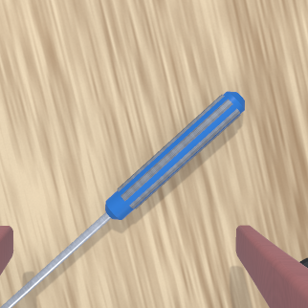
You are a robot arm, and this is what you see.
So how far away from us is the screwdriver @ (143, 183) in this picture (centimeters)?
The depth of the screwdriver @ (143, 183) is 18.4 cm.

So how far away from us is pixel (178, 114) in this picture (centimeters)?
The depth of pixel (178, 114) is 19.2 cm.

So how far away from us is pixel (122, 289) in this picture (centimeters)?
The depth of pixel (122, 289) is 20.3 cm.

